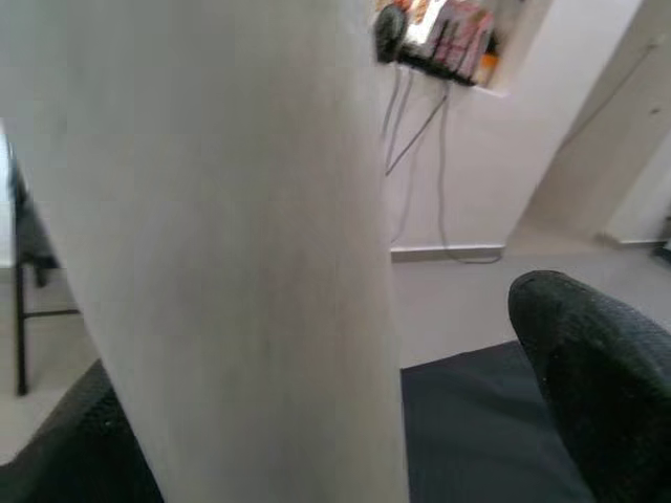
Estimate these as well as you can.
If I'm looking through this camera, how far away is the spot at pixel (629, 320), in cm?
6.7 cm
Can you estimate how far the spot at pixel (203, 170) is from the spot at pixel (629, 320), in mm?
67 mm
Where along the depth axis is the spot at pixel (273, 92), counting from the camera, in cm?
4.7 cm
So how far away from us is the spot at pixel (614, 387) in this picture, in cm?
6.3 cm
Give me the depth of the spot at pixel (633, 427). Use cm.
6.0 cm
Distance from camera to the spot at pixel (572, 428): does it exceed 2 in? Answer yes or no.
yes
